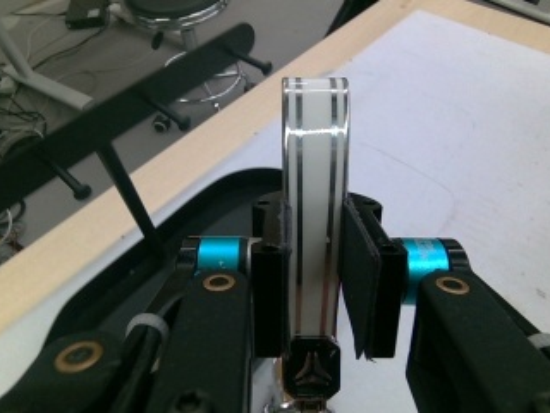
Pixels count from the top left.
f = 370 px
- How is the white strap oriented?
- Upright
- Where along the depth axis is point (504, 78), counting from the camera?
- About 0.510 m
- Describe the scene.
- A black gripper with blue metallic parts holds a white strap with shiny silver stripes and a black emblem piece at its lower end. Behind it, a black stand with pegs and a tray-like base sits on a white-topped table with a wooden edge. A wheeled stool and some cables are on the grey floor in the background.
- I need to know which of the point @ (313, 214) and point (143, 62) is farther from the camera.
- Point (143, 62)
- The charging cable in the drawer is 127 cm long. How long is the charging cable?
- 127 cm
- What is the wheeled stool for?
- It is normally used for sitting on.
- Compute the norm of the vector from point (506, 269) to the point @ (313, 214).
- About 0.327 m
